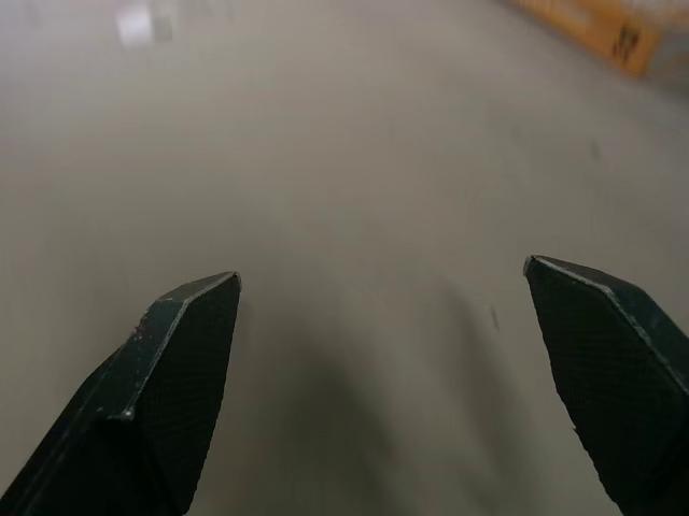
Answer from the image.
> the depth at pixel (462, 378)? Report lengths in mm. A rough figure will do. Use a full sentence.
The estimated depth of pixel (462, 378) from the camera is 119 millimeters.
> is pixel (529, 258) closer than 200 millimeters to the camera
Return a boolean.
True
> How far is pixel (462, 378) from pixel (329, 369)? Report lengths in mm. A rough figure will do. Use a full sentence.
The distance separating pixel (462, 378) and pixel (329, 369) is roughly 37 millimeters.
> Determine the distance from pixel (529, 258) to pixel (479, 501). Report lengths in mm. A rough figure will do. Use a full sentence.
As the crow flies, pixel (529, 258) to pixel (479, 501) is 60 millimeters.
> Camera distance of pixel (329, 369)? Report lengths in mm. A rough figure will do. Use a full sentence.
From the lens, pixel (329, 369) is about 116 millimeters away.
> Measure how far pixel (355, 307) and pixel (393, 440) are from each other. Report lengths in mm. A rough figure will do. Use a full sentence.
Pixel (355, 307) and pixel (393, 440) sit about 39 millimeters from each other.
